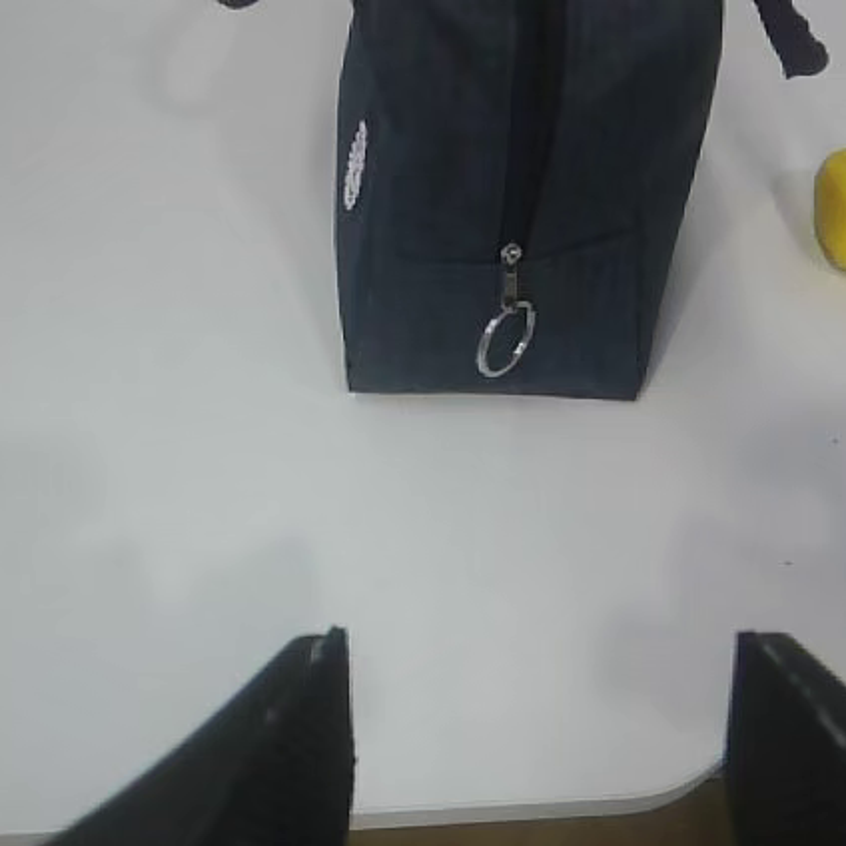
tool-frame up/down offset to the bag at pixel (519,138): Up: 5 cm.
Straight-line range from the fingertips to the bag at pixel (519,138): 23 cm.
